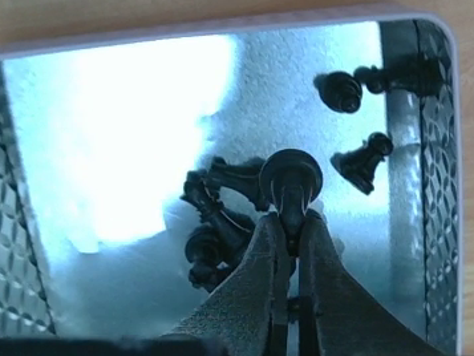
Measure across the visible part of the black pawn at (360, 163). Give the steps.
Actual span: about 2.4 cm
Opposite edges: (348, 179), (384, 135)
Span in the image = sqrt((384 - 348)^2 + (179 - 135)^2) = 57 px
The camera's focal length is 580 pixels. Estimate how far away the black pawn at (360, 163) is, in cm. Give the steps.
Distance from the camera = focal length * actual span / span in the image = 580 * 2.4 / 57 = 24.4 cm
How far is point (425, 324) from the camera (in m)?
0.274
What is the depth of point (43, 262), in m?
0.247
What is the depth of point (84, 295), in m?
0.254
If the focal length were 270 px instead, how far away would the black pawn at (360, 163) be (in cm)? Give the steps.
Distance from the camera = focal length * actual span / span in the image = 270 * 2.4 / 57 = 11.4 cm
